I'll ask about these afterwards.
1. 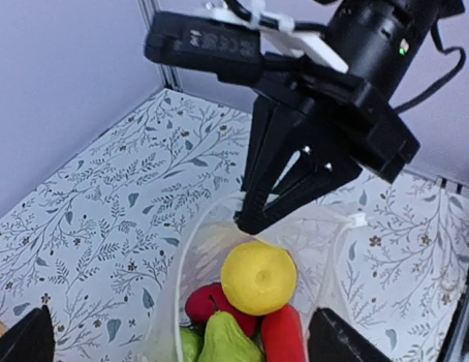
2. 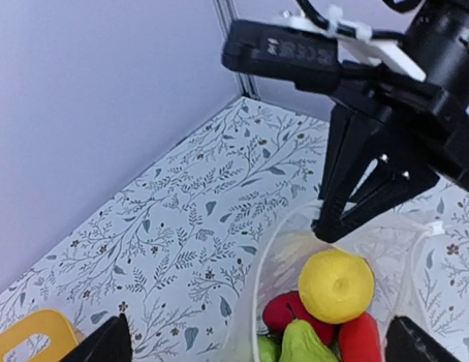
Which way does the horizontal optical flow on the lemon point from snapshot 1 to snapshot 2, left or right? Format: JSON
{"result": "right"}

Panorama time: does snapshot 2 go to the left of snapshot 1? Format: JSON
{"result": "yes"}

